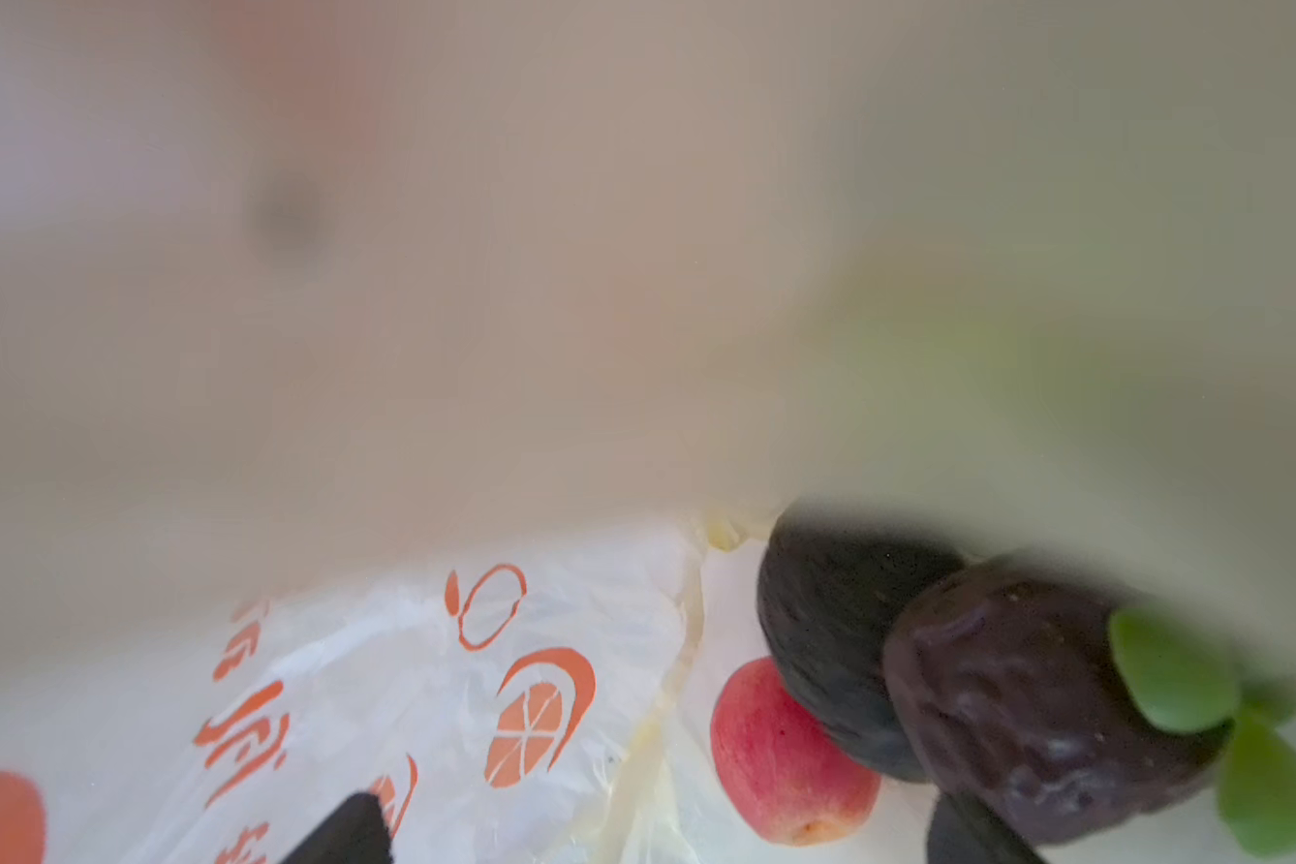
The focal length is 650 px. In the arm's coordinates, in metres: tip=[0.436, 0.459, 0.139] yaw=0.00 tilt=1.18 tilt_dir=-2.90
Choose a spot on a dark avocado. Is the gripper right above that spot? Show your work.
Dark avocado: at (1028, 730)
Where the gripper would land: (1024, 645)
Error right in the picture ≈ 0.009 m
Error up in the picture ≈ -0.010 m
Picture right, in the arm's axes = (cos(yaw), sin(yaw)) = (cos(0.00), sin(0.00)) = (1.000, 0.000)
Picture up, in the arm's axes = (-sin(yaw), cos(yaw)) = (0.000, 1.000)
Move = error right × picture right + error up × picture up = 0.009 × (1.000, 0.000) + (-0.010) × (0.000, 1.000) = (0.009, -0.010) m
Goal = tip + move = (0.436, 0.459) + (0.009, -0.010) = (0.445, 0.449) m
Length of the move = √(0.009² + (-0.010)²) = 0.013 m
Lined up (within 0.02 m)? 0.013 < 0.02, so yes
